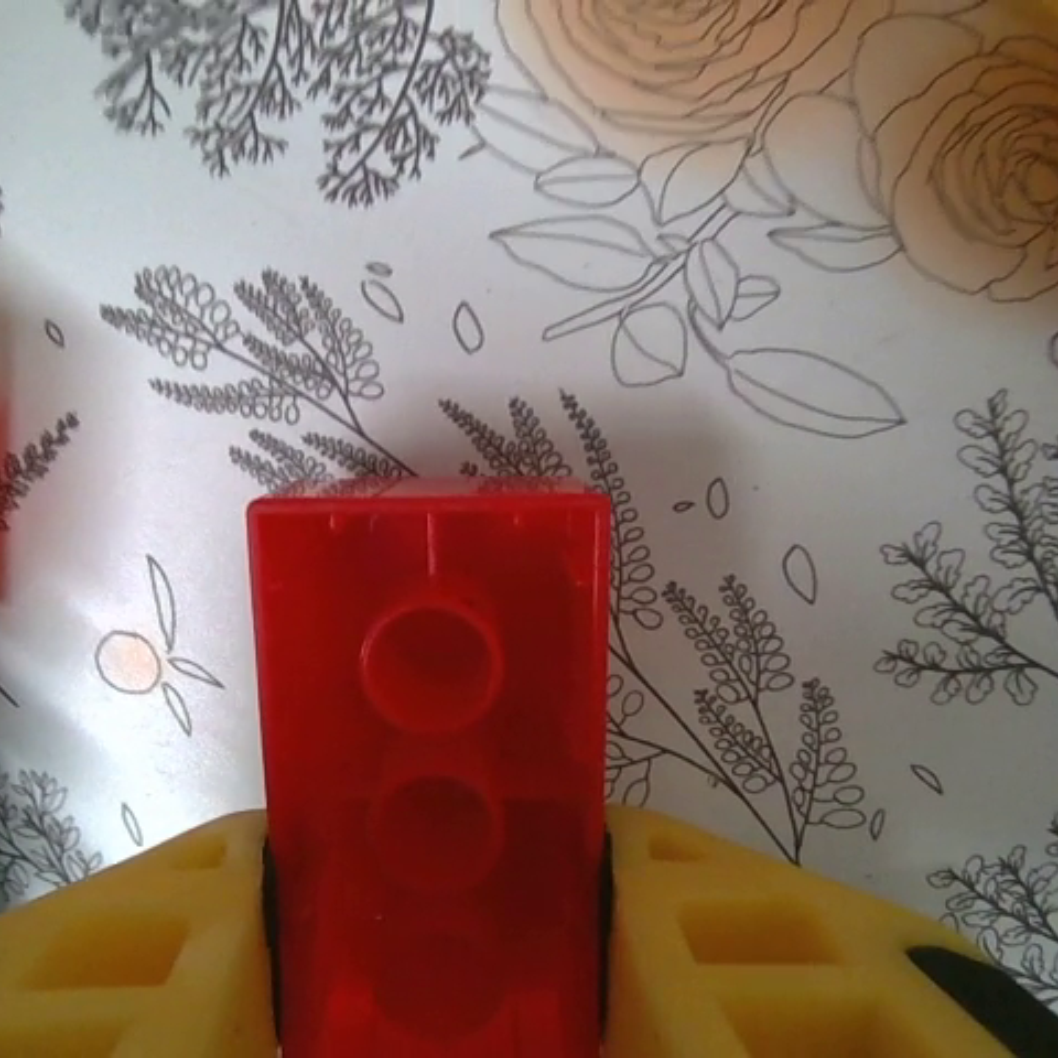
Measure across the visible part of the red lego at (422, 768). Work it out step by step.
Real size ≈ 3.1 cm
Edges: (265, 768), (600, 768)
Size in pixels = 600 − 265 = 335 px
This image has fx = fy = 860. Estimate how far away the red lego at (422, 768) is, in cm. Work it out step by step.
Distance from the camera = focal length × real size / size in pixels = 860 × 3.1 / 335 = 8.0 cm
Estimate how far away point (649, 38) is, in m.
0.09
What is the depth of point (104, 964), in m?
0.07
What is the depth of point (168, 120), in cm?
9.8
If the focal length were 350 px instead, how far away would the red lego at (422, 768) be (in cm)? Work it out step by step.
Distance from the camera = focal length × real size / size in pixels = 350 × 3.1 / 335 = 3.2 cm
